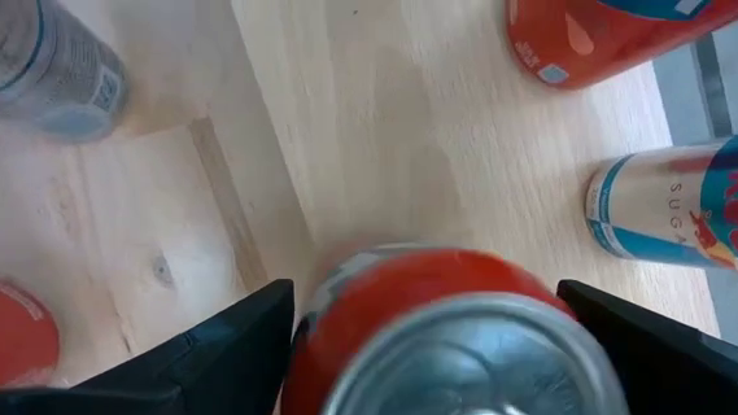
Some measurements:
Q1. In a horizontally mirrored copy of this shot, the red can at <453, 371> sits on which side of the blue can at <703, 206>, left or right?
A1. right

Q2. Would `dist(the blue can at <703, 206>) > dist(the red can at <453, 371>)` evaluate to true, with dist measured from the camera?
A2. yes

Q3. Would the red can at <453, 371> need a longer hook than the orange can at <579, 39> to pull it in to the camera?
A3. no

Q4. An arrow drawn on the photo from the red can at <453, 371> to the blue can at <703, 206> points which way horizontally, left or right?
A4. right

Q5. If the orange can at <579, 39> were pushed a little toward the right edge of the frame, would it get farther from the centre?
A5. yes

